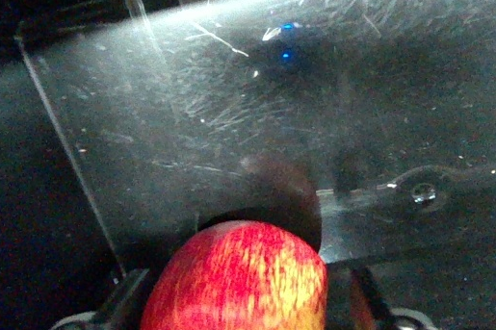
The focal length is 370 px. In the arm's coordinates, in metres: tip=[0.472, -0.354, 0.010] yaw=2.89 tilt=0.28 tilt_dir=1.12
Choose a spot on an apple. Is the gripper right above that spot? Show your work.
Apple: pixel (239, 303)
Going straight down, the gripper lands at: (255, 257)
Gap right in the picture: about 0.000 m
Gap up in the picture: about 0.023 m (measured parallel to the ground, though from here the point appears below the landing spot)
Picture right, in the arm's axes = (cos(yaw), sin(yaw)) = (cos(2.89), sin(2.89)) = (-0.969, 0.249)
Picture up, in the arm's axes = (-sin(yaw), cos(yaw)) = (-0.249, -0.969)
Move = gap right * picture right + gap up * picture up = 0.000 * (-0.969, 0.249) + 0.023 * (-0.249, -0.969) = (-0.006, -0.022) m
Target = tip + move = (0.472, -0.354) + (-0.006, -0.022) = (0.466, -0.376) m
Length of the move = sqrt((-0.006)^2 + (-0.022)^2) = 0.023 m
Lined up (within 0.02 m)? 0.023 >= 0.02, so no
